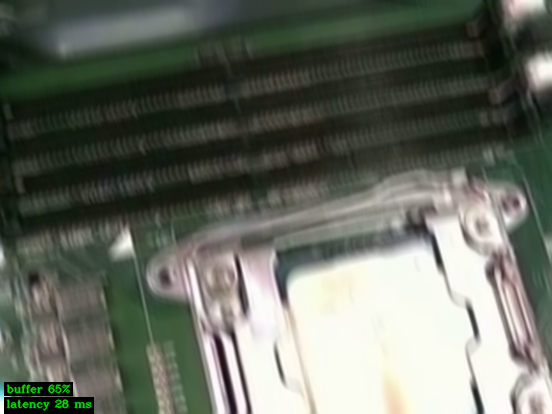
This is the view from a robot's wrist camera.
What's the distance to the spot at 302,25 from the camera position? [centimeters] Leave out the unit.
19.9
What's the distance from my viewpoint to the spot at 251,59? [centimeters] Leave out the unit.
19.2
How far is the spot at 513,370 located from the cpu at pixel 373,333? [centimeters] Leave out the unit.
3.7
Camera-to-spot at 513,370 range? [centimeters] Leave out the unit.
17.8
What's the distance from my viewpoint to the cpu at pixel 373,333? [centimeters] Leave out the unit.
17.3
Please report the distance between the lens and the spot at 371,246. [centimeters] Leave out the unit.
18.2
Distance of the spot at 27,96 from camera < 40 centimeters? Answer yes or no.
Yes.
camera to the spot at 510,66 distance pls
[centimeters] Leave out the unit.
19.6
